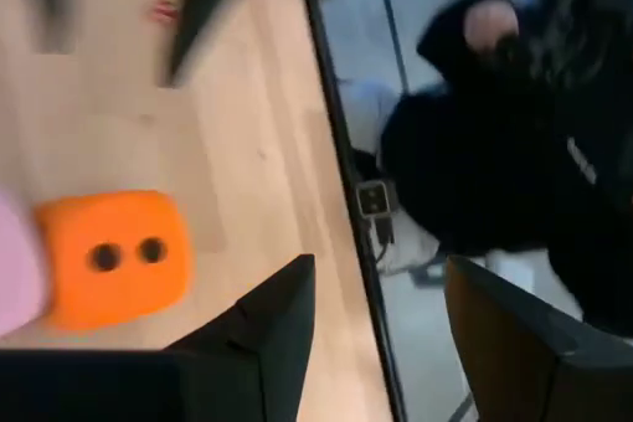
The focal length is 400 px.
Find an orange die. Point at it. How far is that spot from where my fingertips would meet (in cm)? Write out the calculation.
Where the fingertips would meet: at (377, 273), depth: about 11.0 cm
Orange die: at (114, 273), depth: about 24.9 cm
Forward = object depth - fingertip depth = 24.9 - 11.0 = 13.9 cm
Right of the fingertips: about -15.0 cm
Down from the fingertips: about 2.5 cm
Straight-line distance = sqrt(forward^2 + right^2 + down^2) = sqrt(13.9^2 + (-15.0)^2 + 2.5^2) = 20.6 cm
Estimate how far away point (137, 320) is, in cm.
31.7
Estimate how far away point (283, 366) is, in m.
0.071
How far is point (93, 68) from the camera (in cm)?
31.6
